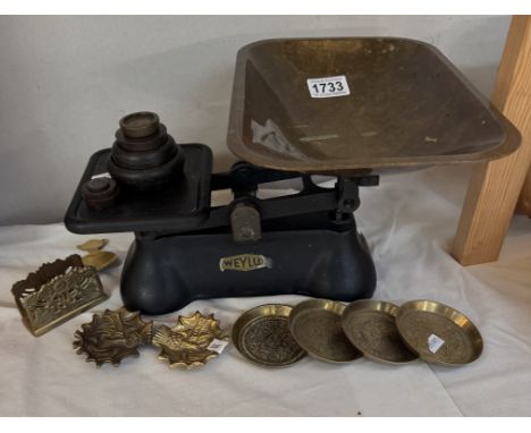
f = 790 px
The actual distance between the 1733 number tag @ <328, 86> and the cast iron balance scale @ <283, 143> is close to 12.1 cm.
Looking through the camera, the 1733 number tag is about 82.8 cm away.
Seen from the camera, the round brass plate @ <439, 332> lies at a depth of 75.5 cm.
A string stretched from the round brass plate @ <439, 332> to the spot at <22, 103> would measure 50.8 cm.
